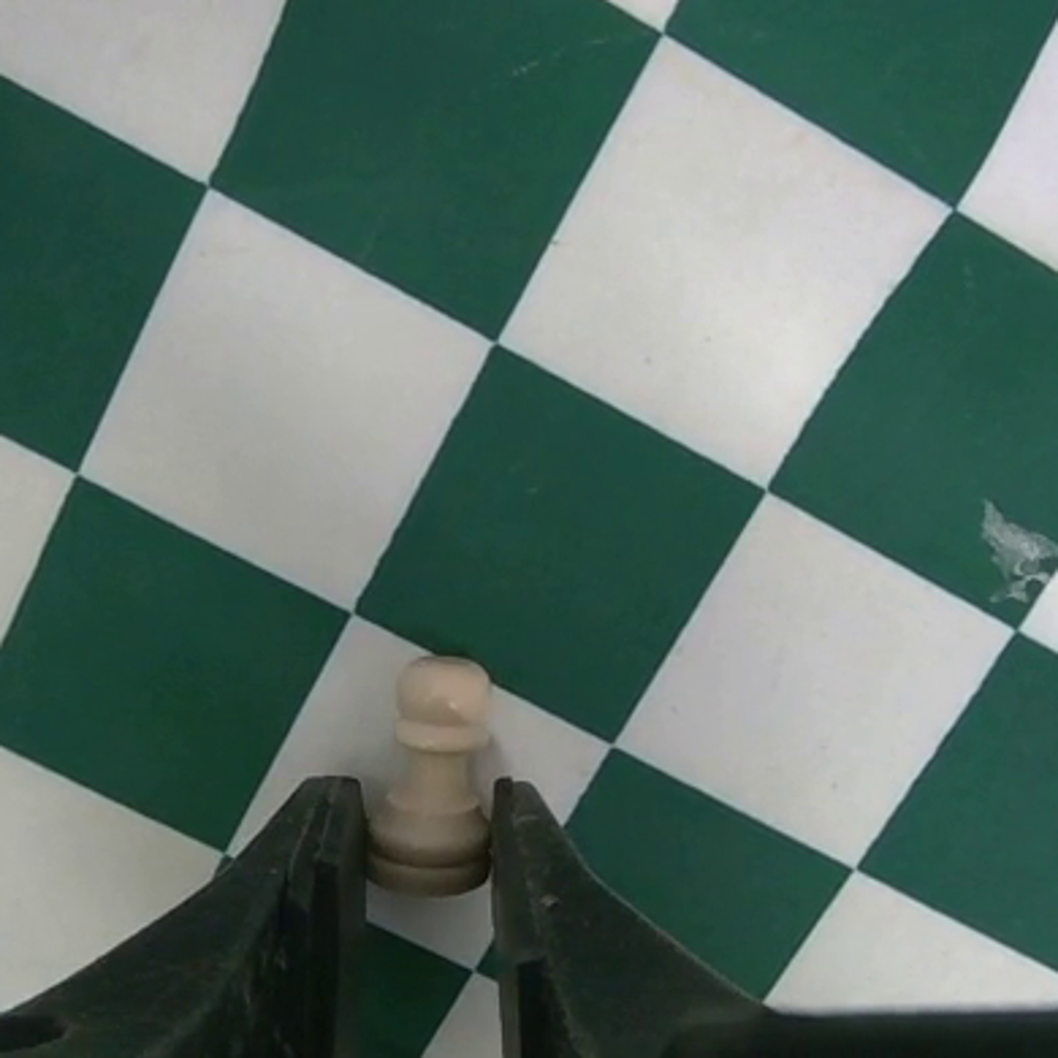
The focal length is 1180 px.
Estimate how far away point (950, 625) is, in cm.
14.6
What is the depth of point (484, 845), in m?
0.14
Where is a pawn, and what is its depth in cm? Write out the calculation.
Position in the image: (424, 831)
Opposite edges: (427, 894), (431, 658)
Size in pixels = √((431 - 427)² + (894 - 658)²) = 236 px
Physical size ≈ 2.9 cm
Depth = focal length × physical size / size in pixels = 1180 × 2.9 / 236 = 14.5 cm
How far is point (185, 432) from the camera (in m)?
0.14
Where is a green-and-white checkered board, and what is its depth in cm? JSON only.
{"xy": [929, 383], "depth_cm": 13.8}
